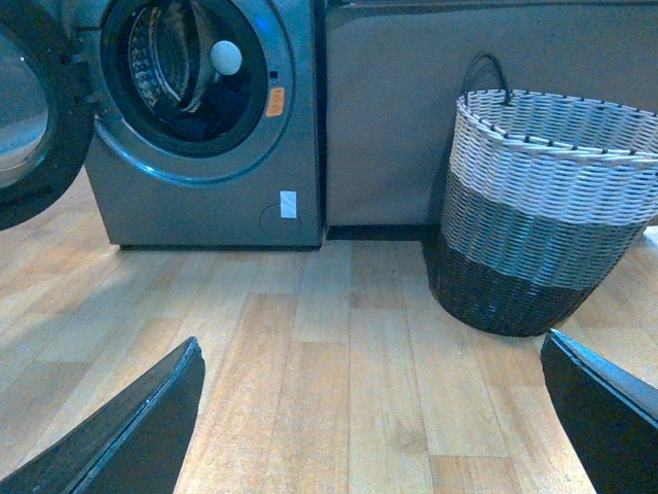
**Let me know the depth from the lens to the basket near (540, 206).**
Around 27.6 in.

